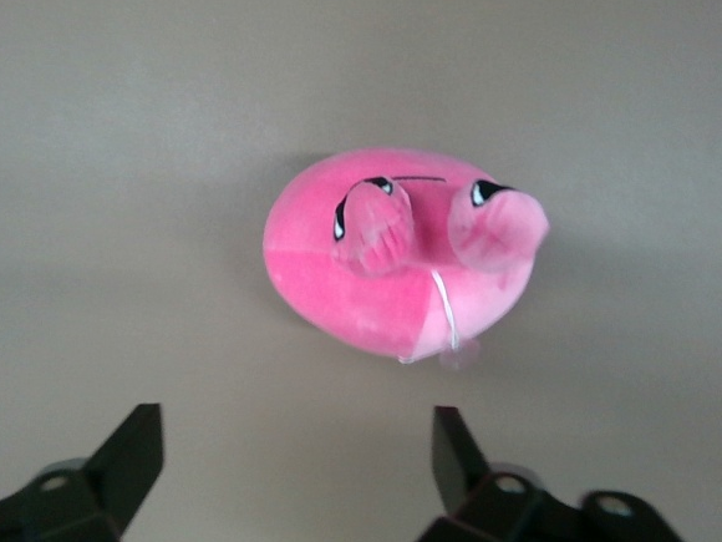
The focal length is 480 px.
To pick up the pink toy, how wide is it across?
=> about 172 mm
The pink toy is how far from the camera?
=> about 229 mm
